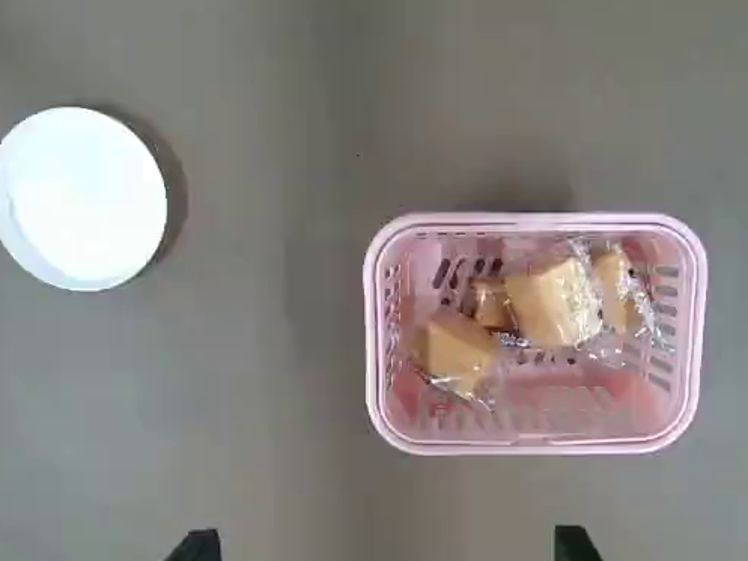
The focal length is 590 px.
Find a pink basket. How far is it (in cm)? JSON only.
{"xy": [565, 406], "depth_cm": 57.7}
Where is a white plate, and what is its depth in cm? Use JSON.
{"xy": [77, 185], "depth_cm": 60.3}
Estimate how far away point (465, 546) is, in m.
0.665
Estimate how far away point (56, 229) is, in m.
0.612
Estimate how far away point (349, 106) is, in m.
0.590
